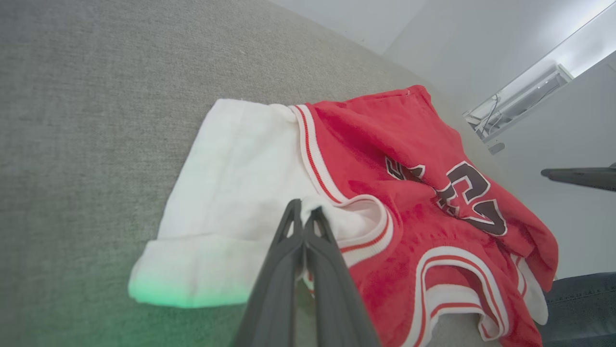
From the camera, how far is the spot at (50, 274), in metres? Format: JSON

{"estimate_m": 0.073}

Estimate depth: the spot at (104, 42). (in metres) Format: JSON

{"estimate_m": 0.126}

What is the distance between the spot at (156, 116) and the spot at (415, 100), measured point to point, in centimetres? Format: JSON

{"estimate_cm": 30.5}

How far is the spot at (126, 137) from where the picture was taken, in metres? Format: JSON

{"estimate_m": 0.105}

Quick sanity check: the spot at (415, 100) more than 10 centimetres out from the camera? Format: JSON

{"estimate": true}

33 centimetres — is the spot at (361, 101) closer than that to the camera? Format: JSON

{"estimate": true}

